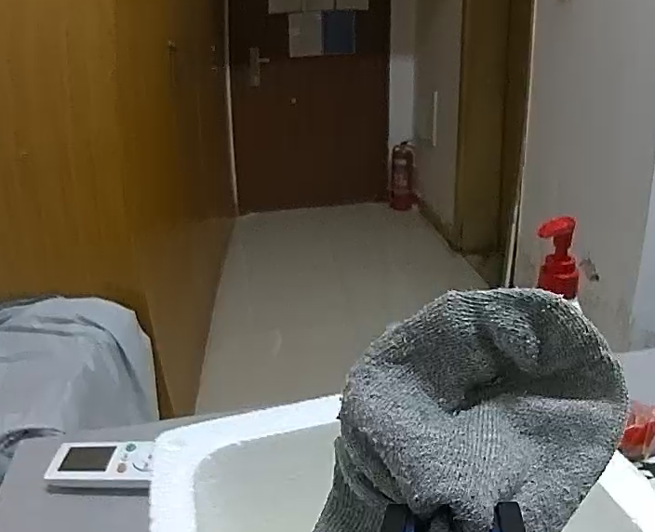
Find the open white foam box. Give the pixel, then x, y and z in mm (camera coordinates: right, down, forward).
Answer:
(177,517), at (-56, 85, 184)

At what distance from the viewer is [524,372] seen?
0.413 feet

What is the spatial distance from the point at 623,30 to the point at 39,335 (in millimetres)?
1659

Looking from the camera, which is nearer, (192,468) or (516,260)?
(192,468)

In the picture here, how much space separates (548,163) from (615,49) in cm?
56.0

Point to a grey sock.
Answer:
(479, 396)

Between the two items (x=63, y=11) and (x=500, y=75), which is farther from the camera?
(x=500, y=75)

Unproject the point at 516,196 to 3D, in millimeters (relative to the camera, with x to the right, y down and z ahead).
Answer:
(725, -285, 2149)

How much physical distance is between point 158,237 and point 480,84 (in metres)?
1.801

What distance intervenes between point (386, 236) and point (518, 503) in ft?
10.702

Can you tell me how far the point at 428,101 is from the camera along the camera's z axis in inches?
132.20

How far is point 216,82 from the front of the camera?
3.080 meters

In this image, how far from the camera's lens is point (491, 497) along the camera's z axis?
103mm

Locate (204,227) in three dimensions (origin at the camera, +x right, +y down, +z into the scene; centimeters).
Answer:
(-54.4, -17.9, 248.7)

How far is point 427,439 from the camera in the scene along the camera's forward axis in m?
0.112

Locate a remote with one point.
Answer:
(102, 466)

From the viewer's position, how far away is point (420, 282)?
268.5 centimetres

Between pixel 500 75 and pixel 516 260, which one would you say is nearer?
pixel 516 260

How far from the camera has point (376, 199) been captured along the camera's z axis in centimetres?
402.1

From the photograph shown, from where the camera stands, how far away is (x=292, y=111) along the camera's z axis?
3750 mm
